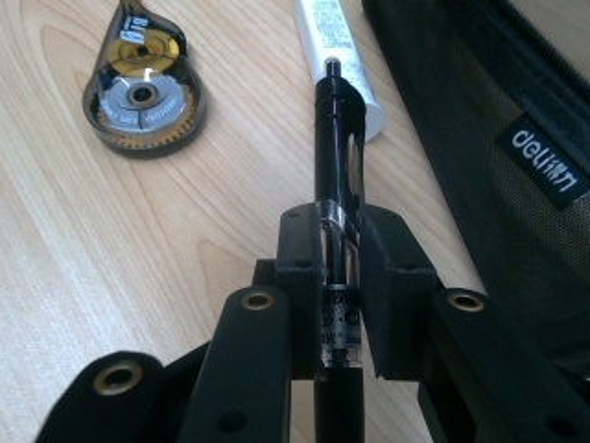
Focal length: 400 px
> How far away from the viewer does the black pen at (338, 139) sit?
11.0 centimeters.
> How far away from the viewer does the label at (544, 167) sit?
9.7 centimeters.
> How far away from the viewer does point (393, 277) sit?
7.5 centimeters.
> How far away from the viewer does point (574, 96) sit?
9.2 centimeters.
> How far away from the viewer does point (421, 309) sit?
7.6 centimeters.
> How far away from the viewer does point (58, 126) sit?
17.5 centimeters.
